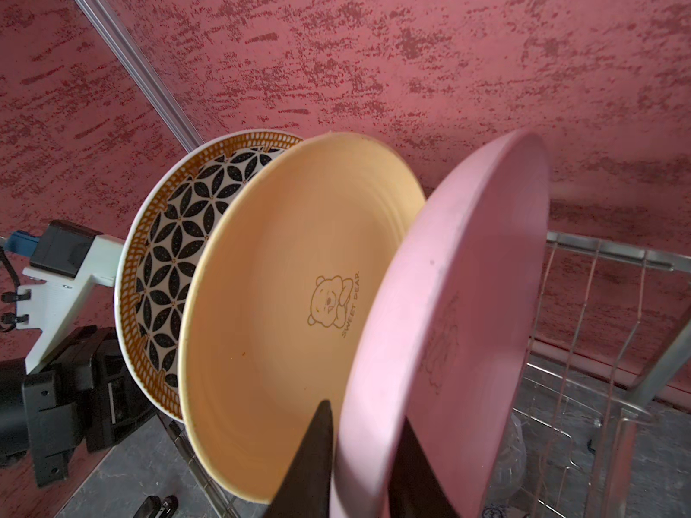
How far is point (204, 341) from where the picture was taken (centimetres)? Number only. 12.1
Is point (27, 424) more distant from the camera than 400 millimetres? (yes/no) No.
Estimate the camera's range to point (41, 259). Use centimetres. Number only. 19.4
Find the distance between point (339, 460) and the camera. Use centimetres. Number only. 6.8
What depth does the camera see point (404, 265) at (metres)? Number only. 0.073
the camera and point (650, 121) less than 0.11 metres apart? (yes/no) No.
